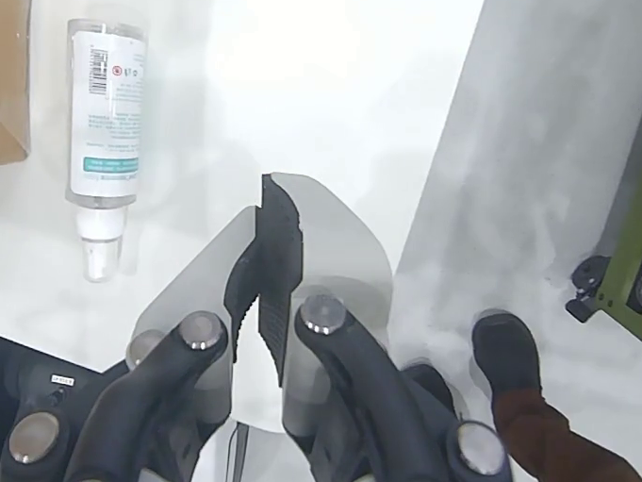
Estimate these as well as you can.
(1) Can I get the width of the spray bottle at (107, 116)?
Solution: 3.6 cm
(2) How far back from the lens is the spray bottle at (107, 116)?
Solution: 23.4 cm
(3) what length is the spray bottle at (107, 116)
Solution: 14.1 cm
